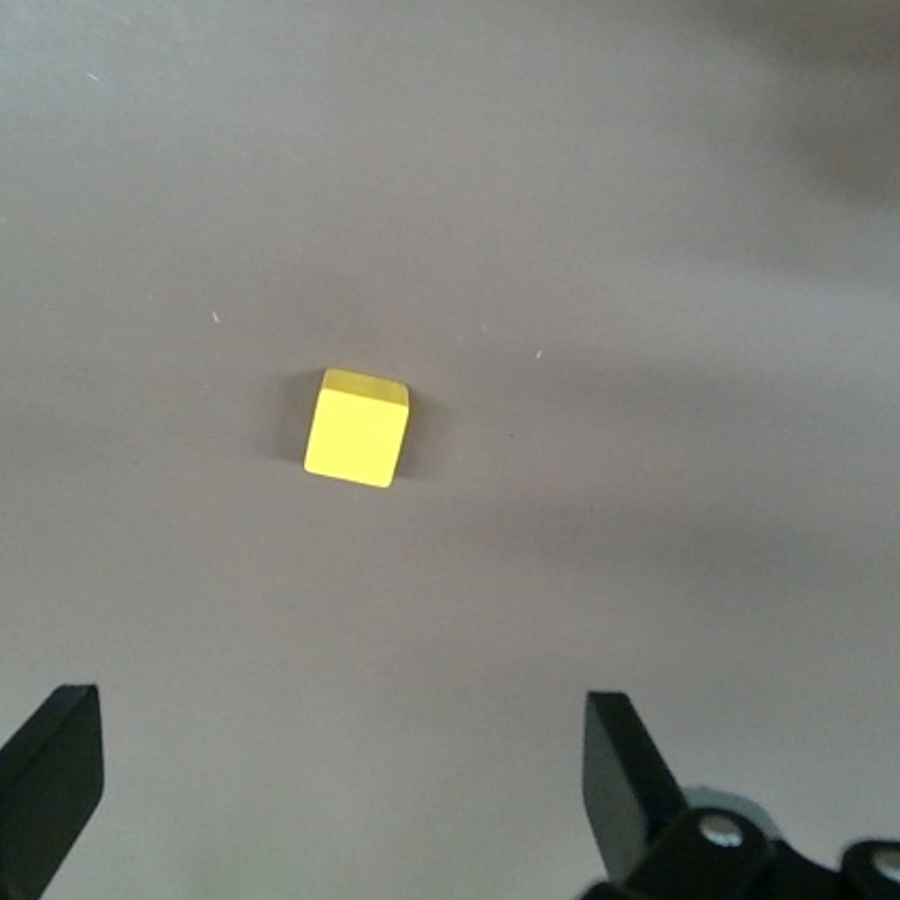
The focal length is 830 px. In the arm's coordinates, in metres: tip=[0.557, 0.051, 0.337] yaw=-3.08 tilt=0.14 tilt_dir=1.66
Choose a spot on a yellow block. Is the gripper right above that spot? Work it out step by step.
Yellow block: at (358, 426)
Spot straight below the gripper: (378, 366)
Offset right in the picture ≈ -0.012 m
Offset up in the picture ≈ -0.025 m
Picture right, in the arm's axes = (cos(yaw), sin(yaw)) = (cos(-3.08), sin(-3.08)) = (-0.998, -0.062)
Picture up, in the arm's axes = (-sin(yaw), cos(yaw)) = (0.062, -0.998)
Move = offset right × picture right + offset up × picture up = -0.012 × (-0.998, -0.062) + (-0.025) × (0.062, -0.998) = (0.010, 0.026) m
Target = tip + move = (0.557, 0.051) + (0.010, 0.026) = (0.567, 0.077) m
Distance to move = √(0.010² + 0.026²) = 0.028 m
Lined up (within 0.02 m)? 0.028 ≥ 0.02, so no
